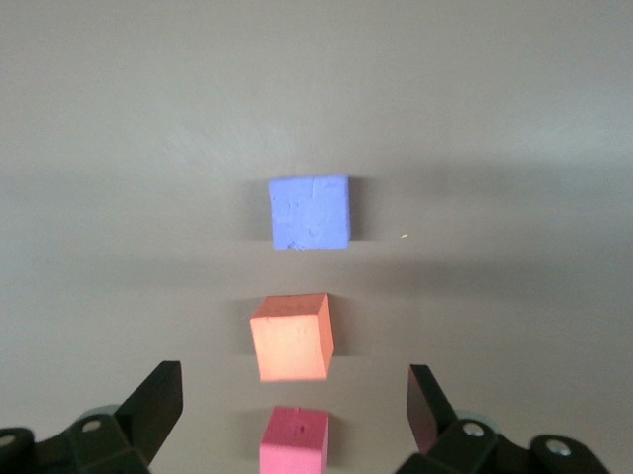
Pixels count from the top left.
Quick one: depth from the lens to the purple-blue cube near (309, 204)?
That's 30.8 centimeters.
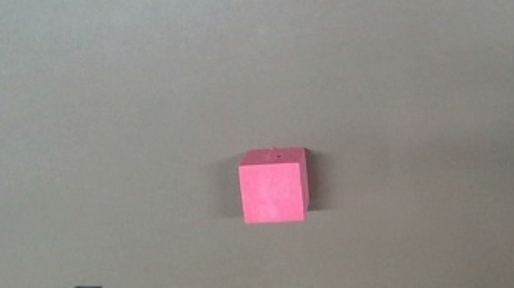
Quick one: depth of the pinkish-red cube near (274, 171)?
That's 56.8 centimeters.
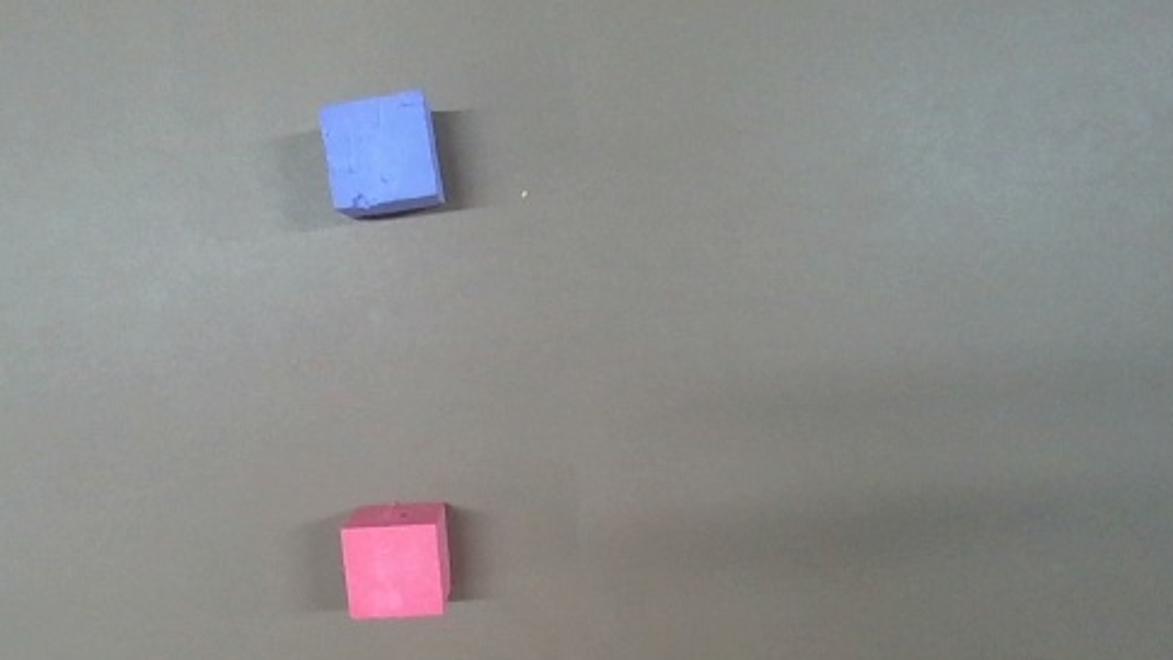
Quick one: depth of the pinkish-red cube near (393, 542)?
That's 57.2 centimeters.
